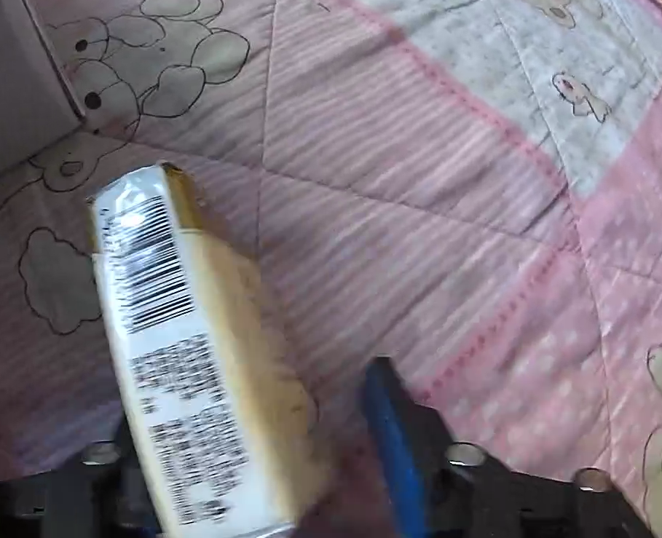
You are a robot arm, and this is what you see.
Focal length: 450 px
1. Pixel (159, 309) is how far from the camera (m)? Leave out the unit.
0.076
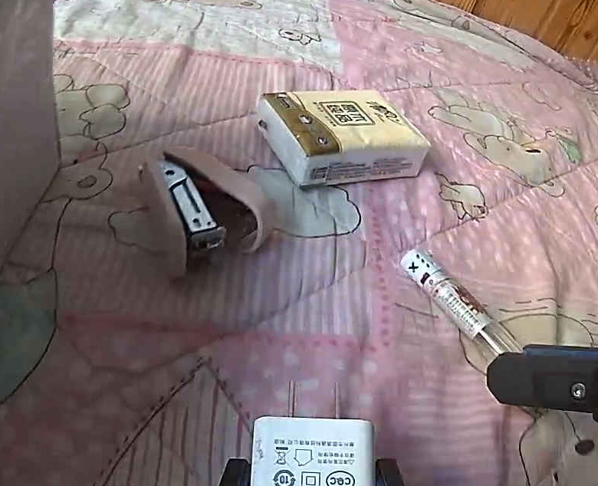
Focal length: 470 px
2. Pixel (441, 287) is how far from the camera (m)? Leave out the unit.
0.206
